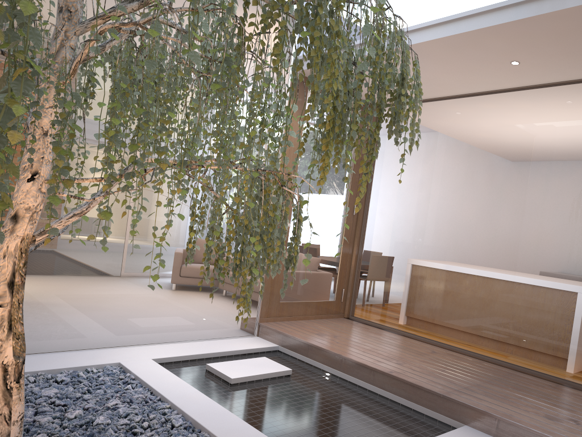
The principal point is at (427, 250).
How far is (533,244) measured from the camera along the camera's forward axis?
409 cm

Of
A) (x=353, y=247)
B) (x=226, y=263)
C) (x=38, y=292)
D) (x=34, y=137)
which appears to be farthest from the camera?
(x=353, y=247)

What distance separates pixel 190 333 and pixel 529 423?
3.03 metres

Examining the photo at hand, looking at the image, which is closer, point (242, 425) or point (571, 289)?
point (242, 425)

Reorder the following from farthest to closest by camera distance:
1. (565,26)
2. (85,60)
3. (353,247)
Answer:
(353,247) > (565,26) > (85,60)

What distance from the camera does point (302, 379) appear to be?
3.71 metres

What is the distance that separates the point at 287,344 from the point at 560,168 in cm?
284

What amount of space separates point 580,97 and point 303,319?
341cm

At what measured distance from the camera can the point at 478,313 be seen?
14.4ft

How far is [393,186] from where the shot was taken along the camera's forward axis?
523 centimetres

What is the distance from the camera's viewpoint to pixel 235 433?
2544 millimetres

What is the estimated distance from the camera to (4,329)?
1.43m

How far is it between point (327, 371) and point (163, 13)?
314 centimetres

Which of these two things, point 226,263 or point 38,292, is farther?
point 38,292

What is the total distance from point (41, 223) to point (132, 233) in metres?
2.45

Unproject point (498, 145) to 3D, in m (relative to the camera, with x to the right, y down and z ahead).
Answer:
(0.65, -0.97, 4.39)

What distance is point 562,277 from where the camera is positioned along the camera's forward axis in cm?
391

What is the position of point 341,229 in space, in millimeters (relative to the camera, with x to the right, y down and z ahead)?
(-940, -244, 5342)

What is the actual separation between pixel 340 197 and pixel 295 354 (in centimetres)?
182

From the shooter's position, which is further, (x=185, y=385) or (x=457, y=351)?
(x=457, y=351)

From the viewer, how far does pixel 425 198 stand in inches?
194

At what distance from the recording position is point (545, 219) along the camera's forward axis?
4.04 meters

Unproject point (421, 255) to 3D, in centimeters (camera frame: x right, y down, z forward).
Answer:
(-4, 4, 490)
